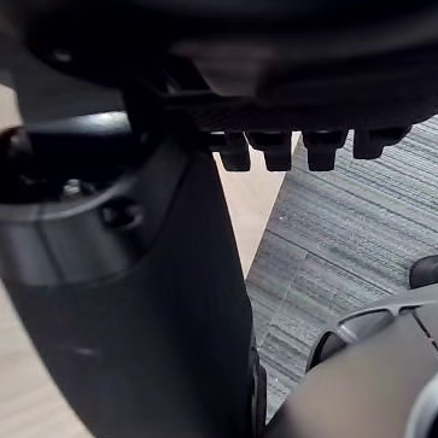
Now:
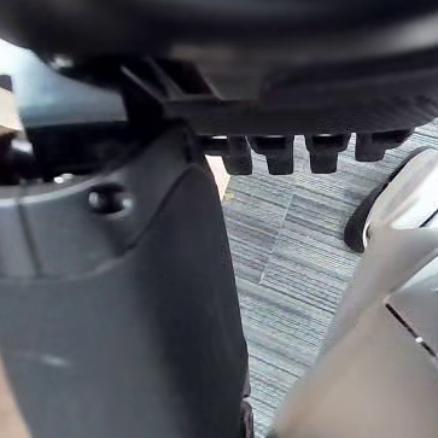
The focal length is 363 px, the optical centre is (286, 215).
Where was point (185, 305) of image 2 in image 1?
on the gripper
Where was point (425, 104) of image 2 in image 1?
on the gripper
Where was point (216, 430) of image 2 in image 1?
on the gripper
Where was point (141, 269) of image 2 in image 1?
on the gripper
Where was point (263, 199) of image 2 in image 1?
hidden
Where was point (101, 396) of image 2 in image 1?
moved
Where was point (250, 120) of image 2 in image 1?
on the gripper
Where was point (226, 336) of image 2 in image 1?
on the gripper
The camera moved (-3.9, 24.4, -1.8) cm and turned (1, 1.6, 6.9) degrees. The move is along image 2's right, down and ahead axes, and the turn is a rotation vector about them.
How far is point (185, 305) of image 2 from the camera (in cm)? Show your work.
Match in image 1: it moves with the camera, so can't triangulate
Depth ≈ 5.6 cm
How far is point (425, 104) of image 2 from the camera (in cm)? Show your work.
Match in image 1: it moves with the camera, so can't triangulate
Depth ≈ 6.8 cm
